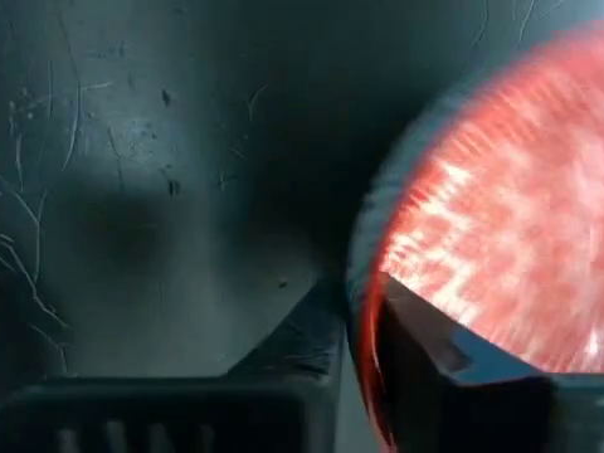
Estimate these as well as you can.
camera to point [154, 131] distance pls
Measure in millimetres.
roughly 123 mm
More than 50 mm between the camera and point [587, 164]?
yes
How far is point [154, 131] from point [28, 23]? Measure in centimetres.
roughly 4.1 cm
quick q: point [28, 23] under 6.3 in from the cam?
yes
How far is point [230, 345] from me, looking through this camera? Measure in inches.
roughly 5.5 in
